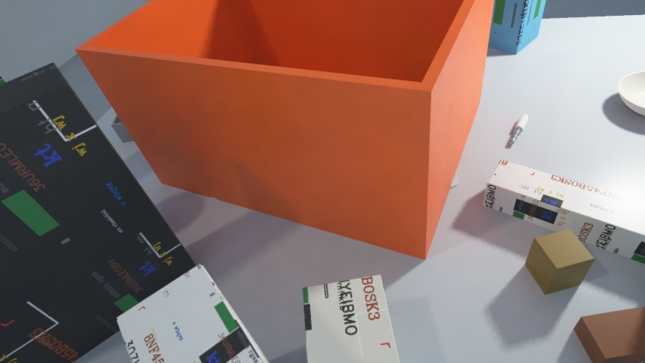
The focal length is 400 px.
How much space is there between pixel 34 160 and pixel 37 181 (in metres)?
0.018

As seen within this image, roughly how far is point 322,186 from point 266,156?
0.068m

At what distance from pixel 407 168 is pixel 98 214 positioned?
0.278 m

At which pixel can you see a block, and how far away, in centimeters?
(558, 261), 36.8 centimeters

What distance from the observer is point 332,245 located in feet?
1.570

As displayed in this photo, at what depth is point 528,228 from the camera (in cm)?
45.2

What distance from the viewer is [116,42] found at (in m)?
0.484

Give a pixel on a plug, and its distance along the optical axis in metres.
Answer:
[519,127], 0.553 metres

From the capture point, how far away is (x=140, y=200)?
0.380 metres

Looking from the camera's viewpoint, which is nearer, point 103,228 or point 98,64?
point 103,228

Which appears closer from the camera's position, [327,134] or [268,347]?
[327,134]

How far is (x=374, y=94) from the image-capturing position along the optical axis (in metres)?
0.314

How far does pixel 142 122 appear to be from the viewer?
0.502m

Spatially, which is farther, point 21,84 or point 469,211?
point 469,211

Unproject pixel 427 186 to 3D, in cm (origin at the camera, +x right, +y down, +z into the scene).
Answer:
(9.4, 0.5, 36.1)

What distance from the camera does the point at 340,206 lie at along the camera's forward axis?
0.443 meters

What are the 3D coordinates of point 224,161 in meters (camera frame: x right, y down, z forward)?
(-0.118, -0.024, 0.483)

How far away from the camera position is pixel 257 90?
369mm

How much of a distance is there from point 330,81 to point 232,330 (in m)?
0.198
